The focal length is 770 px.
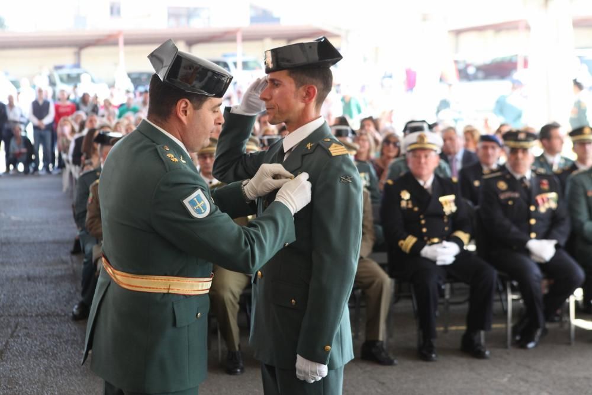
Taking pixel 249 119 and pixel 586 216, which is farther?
pixel 586 216

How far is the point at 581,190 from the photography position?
18.5 ft

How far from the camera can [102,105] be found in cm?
1711

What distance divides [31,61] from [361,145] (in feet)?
80.4

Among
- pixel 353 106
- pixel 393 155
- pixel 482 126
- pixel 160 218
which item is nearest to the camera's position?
pixel 160 218

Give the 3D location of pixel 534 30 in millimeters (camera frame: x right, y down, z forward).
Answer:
(3495, -2449, 11227)

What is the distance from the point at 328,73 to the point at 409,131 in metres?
4.74

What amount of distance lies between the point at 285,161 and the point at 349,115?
11941mm

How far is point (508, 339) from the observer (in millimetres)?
4992

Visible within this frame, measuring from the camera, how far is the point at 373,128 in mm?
9578

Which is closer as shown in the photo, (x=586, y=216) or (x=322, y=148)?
(x=322, y=148)

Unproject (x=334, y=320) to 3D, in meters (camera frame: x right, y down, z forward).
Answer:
(0.12, 0.37, 2.31)

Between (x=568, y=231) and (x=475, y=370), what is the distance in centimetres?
151

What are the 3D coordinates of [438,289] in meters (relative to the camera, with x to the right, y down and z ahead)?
(0.93, 0.60, 5.00)

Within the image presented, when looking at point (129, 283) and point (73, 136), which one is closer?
point (129, 283)

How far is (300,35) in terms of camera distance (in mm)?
29984

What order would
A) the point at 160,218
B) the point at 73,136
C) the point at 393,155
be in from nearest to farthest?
the point at 160,218
the point at 393,155
the point at 73,136

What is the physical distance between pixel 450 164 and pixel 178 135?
6305mm

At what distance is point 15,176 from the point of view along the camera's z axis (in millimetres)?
15508

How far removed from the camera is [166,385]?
7.06 feet

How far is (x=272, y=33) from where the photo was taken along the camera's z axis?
1157 inches

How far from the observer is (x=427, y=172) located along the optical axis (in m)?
5.29

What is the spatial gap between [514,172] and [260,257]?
3855 mm
